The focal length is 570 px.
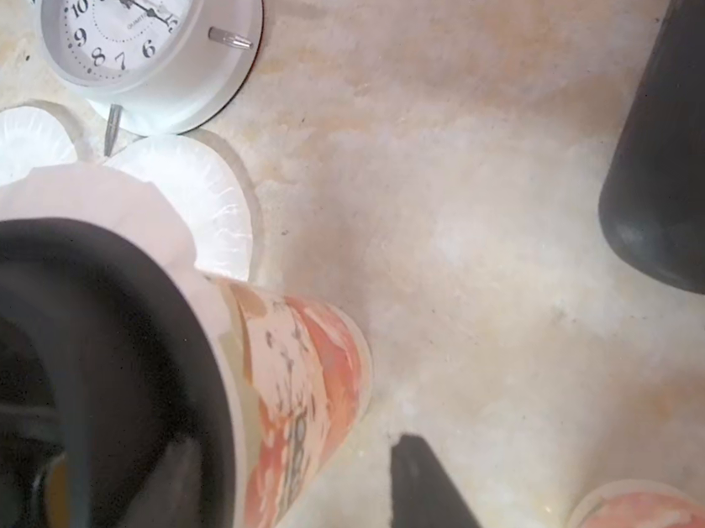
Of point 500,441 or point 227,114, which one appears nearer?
point 500,441

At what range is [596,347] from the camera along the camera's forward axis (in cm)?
24.7

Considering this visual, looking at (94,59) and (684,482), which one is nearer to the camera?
(684,482)

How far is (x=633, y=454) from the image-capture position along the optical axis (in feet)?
0.798

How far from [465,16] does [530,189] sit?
0.273ft

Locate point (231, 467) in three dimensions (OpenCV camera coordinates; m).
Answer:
(-0.021, 0.031, 0.100)

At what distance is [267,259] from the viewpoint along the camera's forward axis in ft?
0.930

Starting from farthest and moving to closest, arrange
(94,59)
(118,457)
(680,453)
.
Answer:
(94,59) → (680,453) → (118,457)

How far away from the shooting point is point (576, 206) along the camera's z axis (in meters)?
0.250

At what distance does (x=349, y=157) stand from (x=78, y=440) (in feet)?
0.682

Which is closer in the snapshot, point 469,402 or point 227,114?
point 469,402

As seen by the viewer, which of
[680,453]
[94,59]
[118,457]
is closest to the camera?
[118,457]

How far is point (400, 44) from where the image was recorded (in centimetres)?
27.2

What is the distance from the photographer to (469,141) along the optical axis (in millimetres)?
262

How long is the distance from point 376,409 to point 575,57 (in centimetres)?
17.0

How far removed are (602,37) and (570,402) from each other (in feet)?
0.476

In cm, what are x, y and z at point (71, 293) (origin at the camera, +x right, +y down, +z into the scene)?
(-4.9, 0.4, 9.5)

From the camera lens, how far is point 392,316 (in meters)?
0.267

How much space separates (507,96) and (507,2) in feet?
0.143

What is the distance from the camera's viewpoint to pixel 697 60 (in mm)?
212

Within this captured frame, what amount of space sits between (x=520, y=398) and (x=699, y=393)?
63 mm

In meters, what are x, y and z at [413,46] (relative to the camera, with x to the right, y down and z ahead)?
(0.029, -0.101, 0.270)

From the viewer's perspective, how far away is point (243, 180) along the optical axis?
28.9 centimetres
